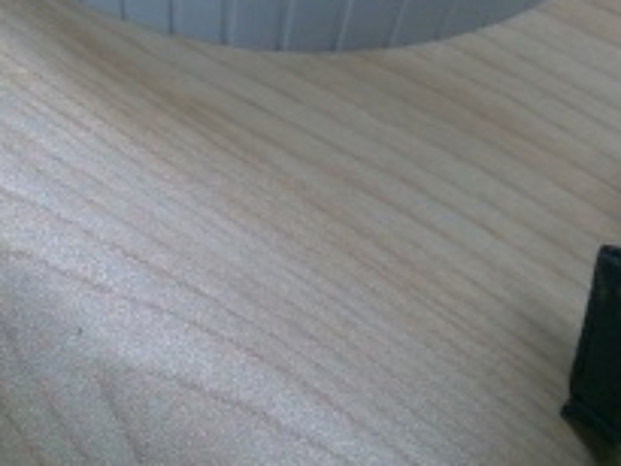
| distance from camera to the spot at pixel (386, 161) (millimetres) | 116 |
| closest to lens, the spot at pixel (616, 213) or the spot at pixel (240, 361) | spot at pixel (240, 361) |
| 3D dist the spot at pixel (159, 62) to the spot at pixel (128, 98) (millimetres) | 10 |
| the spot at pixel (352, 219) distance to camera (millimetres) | 110 |
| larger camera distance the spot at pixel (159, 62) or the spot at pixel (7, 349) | spot at pixel (159, 62) |
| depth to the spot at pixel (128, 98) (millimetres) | 114 |
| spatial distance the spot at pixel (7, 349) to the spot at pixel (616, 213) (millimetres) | 99 |
